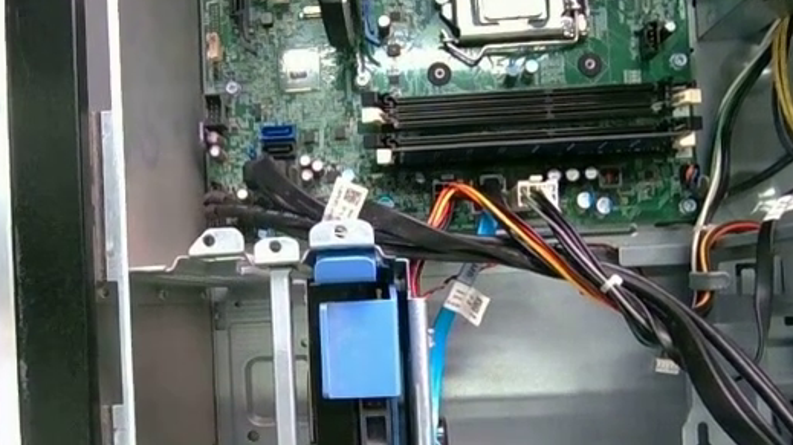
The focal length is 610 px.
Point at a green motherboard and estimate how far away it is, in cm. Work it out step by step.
Pixel: (272, 64)
Edge pixels: (203, 72), (691, 72)
Size in pixels = 691 - 203 = 488 px
True size: about 24.4 cm
Distance = focal length * true size / size in pixels = 610 * 24.4 / 488 = 30.5 cm
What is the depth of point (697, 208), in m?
0.30
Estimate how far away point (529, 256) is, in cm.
25.1
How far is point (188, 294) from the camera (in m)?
0.28
